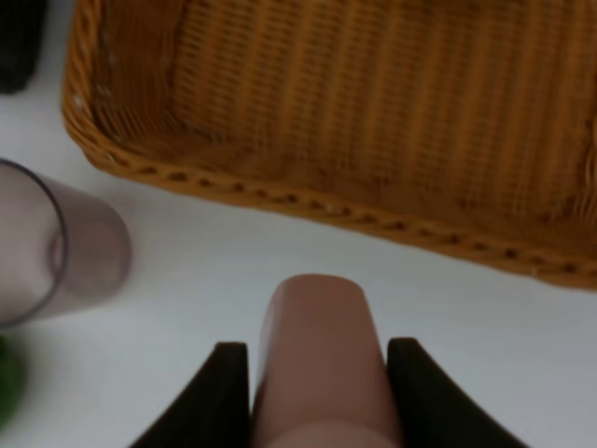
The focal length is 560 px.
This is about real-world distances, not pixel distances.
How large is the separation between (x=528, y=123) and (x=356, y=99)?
0.329ft

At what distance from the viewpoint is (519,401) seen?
0.115 meters

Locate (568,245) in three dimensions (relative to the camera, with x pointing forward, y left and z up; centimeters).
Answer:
(28.0, -13.3, -0.9)

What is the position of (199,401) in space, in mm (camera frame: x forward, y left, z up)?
(87, 15, -27)

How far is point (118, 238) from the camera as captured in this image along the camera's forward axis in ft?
1.004

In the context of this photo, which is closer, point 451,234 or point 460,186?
point 451,234

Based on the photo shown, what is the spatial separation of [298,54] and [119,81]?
0.348 ft

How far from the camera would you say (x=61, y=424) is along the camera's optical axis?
0.093 meters

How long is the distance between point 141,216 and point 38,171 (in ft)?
0.219

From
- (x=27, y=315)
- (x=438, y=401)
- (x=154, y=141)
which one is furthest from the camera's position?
(x=154, y=141)

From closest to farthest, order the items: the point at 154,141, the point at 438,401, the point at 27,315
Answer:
1. the point at 438,401
2. the point at 27,315
3. the point at 154,141

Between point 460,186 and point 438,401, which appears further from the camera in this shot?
point 460,186

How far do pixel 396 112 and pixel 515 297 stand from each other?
129mm

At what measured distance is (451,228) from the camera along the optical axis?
0.270m

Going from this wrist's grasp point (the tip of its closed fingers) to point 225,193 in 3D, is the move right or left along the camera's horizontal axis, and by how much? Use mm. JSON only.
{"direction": "left", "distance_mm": 40}

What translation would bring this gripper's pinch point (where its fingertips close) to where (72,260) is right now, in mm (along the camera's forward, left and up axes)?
(112, 97, 17)

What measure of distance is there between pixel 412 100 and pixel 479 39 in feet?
0.177

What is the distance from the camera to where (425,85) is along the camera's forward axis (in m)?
0.332

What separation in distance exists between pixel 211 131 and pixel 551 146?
0.197 m

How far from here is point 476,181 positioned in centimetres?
32.5

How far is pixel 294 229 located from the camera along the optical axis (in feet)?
1.106

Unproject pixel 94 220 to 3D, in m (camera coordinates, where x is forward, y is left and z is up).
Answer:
(0.268, 0.096, 0.003)

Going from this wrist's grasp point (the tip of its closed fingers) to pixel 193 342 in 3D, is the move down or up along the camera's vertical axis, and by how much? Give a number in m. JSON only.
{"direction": "down", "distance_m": 0.036}

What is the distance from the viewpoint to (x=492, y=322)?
333mm

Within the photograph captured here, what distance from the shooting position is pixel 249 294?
33.4cm

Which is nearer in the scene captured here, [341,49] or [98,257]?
[98,257]

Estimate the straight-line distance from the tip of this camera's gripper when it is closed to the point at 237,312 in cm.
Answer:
21.8
